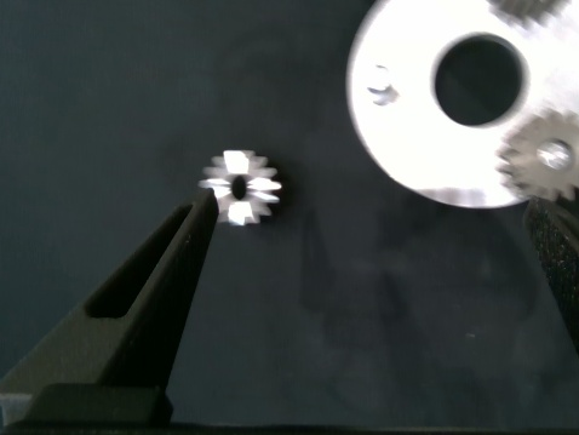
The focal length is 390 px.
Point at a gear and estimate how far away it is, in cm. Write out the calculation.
Location: (240, 165)
Edges: (224, 154), (260, 218)
Size in the image = sqrt((260 - 224)^2 + (218 - 154)^2) = 73 px
Real size: about 4.0 cm
Depth = focal length * real size / size in the image = 390 * 4.0 / 73 = 21.4 cm
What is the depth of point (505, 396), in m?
0.23
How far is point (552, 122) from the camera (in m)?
0.18
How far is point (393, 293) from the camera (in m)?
0.23
